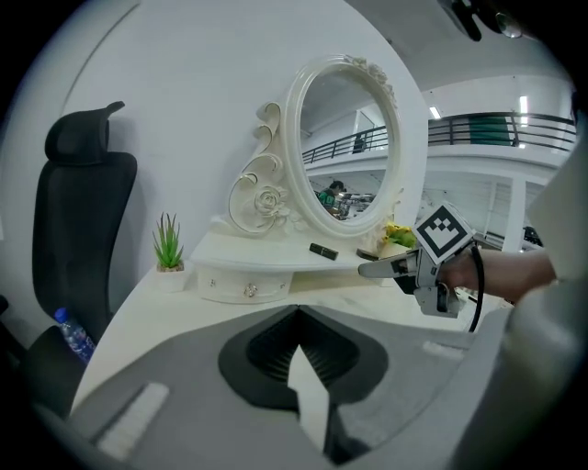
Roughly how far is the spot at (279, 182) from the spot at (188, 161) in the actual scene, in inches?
approximately 9.7 inches
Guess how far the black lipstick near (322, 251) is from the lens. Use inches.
approximately 13.3 inches
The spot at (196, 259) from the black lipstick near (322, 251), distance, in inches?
approximately 10.6 inches
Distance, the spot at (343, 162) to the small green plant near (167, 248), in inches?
approximately 187.2 inches
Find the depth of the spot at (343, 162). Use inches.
approximately 154.9 inches
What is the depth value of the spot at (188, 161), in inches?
approximately 10.8 inches
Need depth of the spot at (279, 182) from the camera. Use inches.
approximately 12.4 inches
